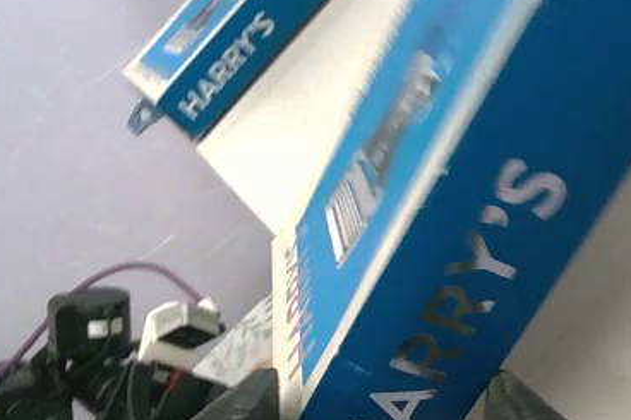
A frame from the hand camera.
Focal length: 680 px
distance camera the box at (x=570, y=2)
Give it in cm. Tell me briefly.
The box at (x=570, y=2) is at a depth of 10.0 cm.

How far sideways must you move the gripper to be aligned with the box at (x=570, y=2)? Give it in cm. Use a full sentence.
The lateral offset of the box at (x=570, y=2) from the gripper fingertips is 2.8 cm right.

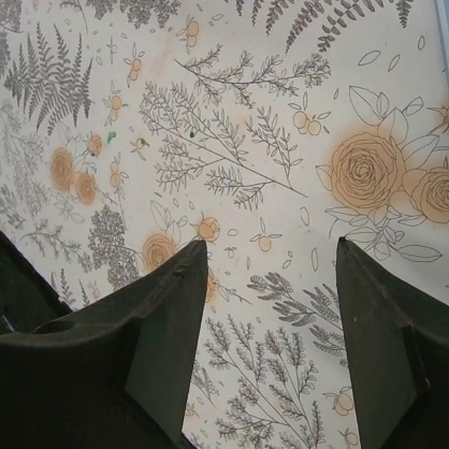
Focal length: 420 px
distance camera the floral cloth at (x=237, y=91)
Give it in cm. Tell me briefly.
The floral cloth is at a depth of 26.1 cm.

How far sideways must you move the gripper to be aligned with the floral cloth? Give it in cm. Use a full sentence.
The lateral offset of the floral cloth from the gripper fingertips is 2.2 cm left.

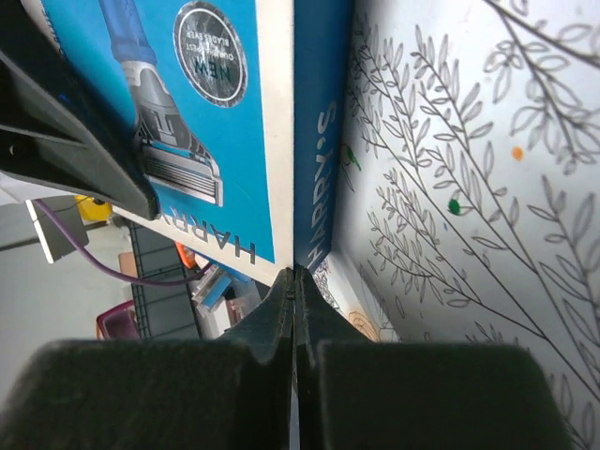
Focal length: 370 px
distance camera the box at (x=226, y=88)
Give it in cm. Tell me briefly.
The box is at a depth of 10.4 cm.

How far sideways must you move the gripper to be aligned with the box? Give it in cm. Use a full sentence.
The lateral offset of the box from the gripper fingertips is 2.0 cm left.

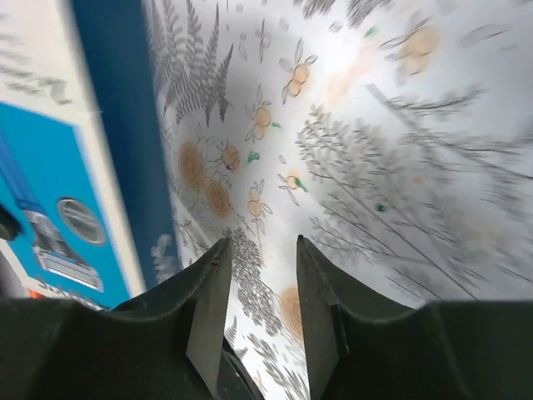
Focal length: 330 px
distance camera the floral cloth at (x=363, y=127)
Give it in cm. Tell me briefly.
The floral cloth is at a depth of 14.9 cm.

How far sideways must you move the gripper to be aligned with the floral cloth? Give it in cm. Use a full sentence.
The lateral offset of the floral cloth from the gripper fingertips is 4.5 cm right.

